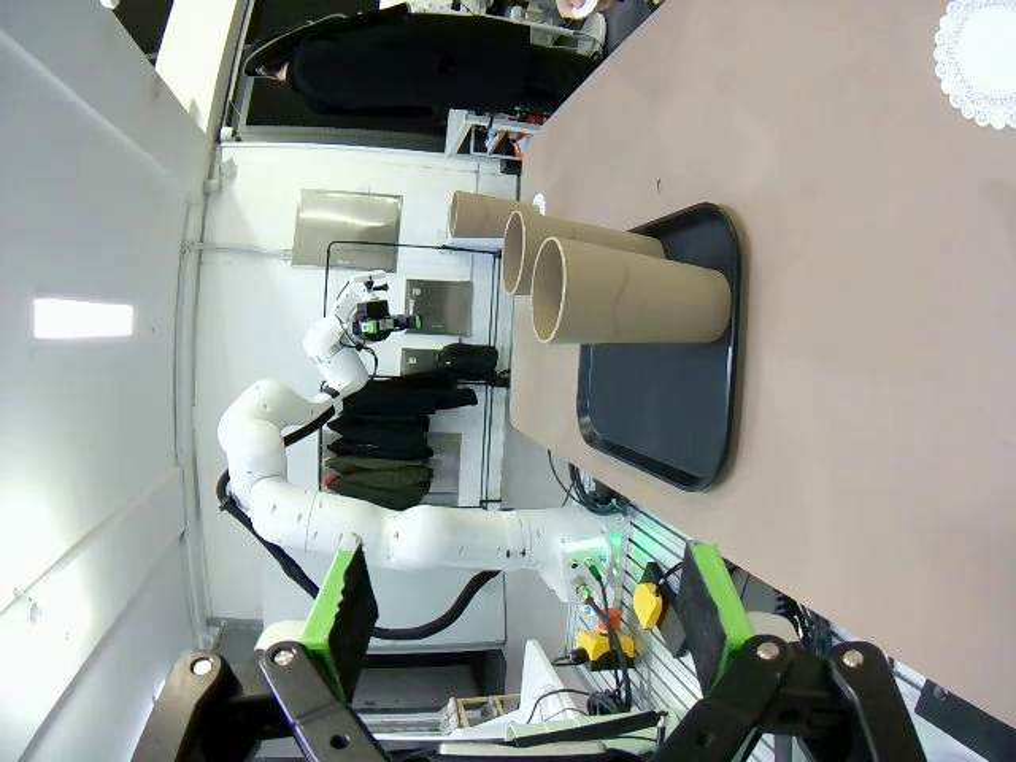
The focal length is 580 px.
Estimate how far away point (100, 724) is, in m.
2.068
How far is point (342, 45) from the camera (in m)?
1.910
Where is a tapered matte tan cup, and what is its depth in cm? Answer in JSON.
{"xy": [597, 294], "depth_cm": 42.1}
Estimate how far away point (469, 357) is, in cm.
410.4
